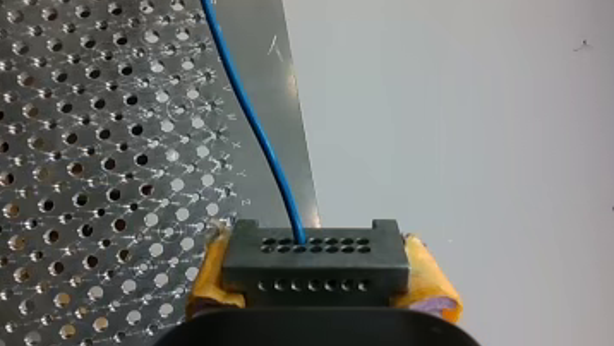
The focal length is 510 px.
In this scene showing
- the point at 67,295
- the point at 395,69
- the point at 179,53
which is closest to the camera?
the point at 67,295

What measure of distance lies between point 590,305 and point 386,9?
11.87 inches

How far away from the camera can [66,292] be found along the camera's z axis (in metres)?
0.319

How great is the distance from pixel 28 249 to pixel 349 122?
23.2cm

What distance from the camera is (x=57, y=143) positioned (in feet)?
1.067

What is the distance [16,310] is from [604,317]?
0.451m

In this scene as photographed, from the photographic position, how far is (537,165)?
1.420 feet

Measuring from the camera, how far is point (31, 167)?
32.1cm

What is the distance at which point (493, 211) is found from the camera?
420 millimetres

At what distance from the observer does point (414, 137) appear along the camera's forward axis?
0.405 meters

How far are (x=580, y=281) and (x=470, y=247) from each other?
10.7 centimetres

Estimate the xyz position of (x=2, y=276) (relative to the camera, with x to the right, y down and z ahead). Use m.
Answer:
(-0.184, 0.063, 0.312)

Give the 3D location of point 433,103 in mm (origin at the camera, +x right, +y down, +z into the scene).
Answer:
(100, -55, 411)

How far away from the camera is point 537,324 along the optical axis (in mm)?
426

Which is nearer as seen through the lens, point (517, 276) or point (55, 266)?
point (55, 266)

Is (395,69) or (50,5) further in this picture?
(395,69)

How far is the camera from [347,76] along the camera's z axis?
1.295 feet

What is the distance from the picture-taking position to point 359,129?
0.393 m

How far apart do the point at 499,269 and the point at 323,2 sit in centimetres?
25.5

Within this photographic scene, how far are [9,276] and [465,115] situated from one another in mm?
344

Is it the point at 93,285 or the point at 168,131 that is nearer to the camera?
the point at 93,285

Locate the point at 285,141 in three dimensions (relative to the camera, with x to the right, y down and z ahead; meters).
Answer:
(-0.015, -0.022, 0.359)

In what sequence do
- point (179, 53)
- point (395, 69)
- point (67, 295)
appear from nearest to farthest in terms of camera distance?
point (67, 295) < point (179, 53) < point (395, 69)
